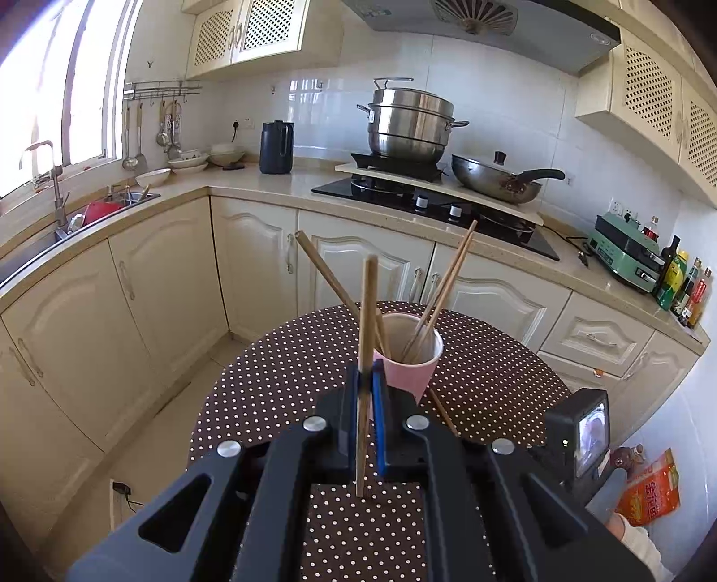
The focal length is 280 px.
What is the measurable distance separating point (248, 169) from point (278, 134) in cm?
27.7

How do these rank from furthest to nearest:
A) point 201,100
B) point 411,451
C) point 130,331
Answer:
point 201,100 > point 130,331 > point 411,451

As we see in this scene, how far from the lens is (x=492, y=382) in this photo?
0.378 meters

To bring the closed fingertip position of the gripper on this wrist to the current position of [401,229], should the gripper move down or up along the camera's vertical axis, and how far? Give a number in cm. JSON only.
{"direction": "up", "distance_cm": 21.4}

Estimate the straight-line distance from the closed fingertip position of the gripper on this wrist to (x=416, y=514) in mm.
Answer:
211

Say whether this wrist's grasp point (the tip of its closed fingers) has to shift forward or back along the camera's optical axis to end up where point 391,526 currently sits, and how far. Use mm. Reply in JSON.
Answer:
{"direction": "forward", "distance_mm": 72}

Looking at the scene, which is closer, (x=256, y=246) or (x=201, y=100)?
(x=256, y=246)

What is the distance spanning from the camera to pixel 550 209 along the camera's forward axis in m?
0.958

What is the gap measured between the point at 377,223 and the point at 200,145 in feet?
4.191

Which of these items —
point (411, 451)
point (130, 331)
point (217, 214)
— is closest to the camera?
point (411, 451)

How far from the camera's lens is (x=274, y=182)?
35.06 inches

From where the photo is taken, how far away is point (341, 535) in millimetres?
190

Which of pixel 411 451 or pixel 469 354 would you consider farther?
pixel 469 354

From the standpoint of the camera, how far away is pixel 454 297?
73.3cm

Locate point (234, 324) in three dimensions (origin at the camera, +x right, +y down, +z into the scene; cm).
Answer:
(-60.6, 12.0, 121.8)

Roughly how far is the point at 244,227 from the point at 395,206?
52.3 cm

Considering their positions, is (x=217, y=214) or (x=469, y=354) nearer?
(x=469, y=354)

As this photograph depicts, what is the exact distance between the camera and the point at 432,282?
722mm

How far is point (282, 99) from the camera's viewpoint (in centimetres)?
112.3

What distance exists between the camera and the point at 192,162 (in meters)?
1.031

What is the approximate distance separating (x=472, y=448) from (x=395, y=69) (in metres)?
1.335

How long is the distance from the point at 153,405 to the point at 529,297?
4.514 ft

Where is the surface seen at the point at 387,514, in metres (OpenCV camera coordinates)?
(0.026, 0.215, 0.214)

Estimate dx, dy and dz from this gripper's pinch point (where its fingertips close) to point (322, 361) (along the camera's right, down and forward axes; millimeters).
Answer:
(-54, 52, 249)

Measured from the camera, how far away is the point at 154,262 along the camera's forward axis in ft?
2.359

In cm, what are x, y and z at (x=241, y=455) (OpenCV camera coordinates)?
(-3.3, 4.3, 6.3)

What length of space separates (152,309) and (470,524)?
103.4cm
